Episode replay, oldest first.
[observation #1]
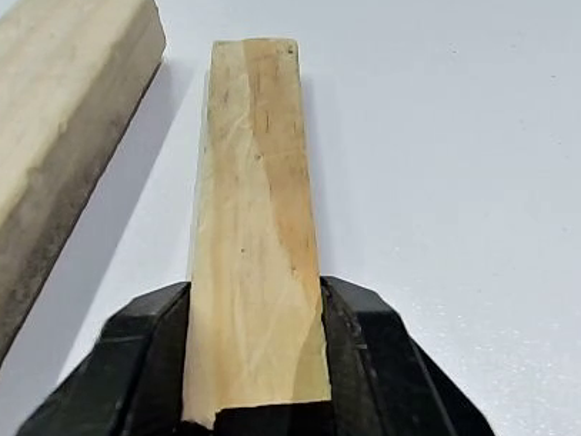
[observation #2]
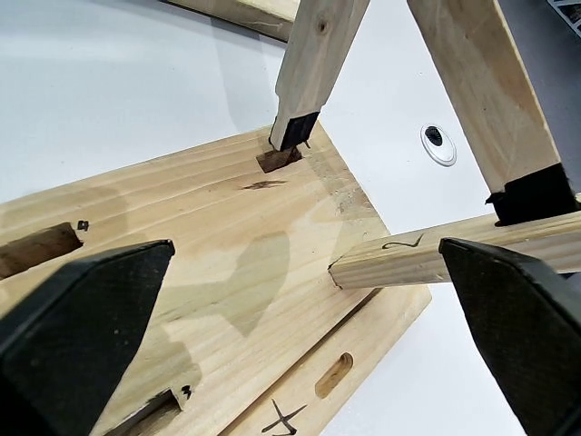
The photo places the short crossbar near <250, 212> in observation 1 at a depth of 10 centimeters.
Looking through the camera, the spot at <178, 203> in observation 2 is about 15 centimeters away.
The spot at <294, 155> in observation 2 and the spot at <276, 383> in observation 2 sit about 15 centimeters from each other.
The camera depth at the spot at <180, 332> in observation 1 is 9 centimeters.
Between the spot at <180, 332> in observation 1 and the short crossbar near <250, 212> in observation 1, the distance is 3 centimeters.
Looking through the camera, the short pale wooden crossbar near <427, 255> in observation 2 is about 13 centimeters away.
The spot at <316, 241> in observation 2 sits 19 centimeters from the camera.
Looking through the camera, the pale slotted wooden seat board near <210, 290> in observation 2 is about 15 centimeters away.
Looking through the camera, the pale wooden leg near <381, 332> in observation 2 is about 19 centimeters away.
